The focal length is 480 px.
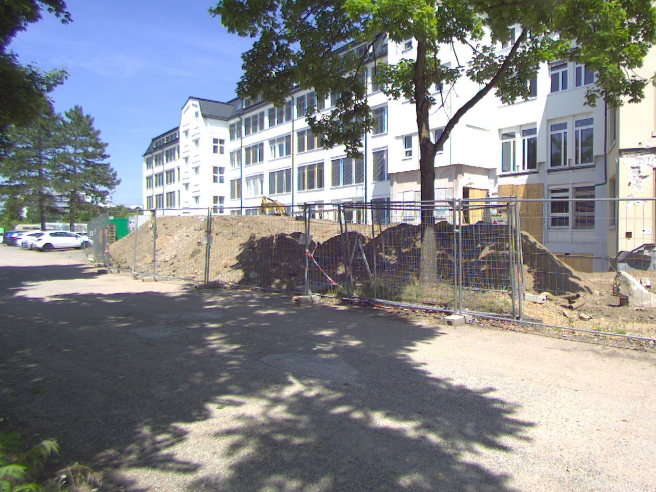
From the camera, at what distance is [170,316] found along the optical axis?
8.22m

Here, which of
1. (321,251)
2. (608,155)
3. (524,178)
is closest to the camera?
(321,251)

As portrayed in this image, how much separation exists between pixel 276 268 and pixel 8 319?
6.25 metres

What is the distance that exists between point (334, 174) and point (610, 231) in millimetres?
30114

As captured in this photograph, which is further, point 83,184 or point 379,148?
point 83,184

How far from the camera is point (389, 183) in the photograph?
38031 mm

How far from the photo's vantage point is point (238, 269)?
13.5 m

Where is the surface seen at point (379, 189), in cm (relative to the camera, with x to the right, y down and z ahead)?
(478, -498, 4384)

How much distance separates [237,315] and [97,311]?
2455mm

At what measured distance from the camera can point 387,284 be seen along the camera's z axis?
10.1 meters

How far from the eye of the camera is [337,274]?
12947mm

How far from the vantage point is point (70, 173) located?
59129mm

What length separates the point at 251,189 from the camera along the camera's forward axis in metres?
65.1

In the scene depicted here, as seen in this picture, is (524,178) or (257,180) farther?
(257,180)

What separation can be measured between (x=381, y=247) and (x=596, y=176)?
2086cm

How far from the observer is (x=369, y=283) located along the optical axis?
10675mm

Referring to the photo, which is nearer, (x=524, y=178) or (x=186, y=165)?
(x=524, y=178)

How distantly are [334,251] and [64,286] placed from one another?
6716mm

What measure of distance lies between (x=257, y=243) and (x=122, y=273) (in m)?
4.31

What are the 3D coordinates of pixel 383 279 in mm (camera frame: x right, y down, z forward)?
(1276, 732, 10867)

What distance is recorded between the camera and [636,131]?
71.1 feet

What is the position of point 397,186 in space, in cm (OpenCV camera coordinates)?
(548, -448, 3724)

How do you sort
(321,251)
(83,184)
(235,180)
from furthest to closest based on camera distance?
(235,180)
(83,184)
(321,251)
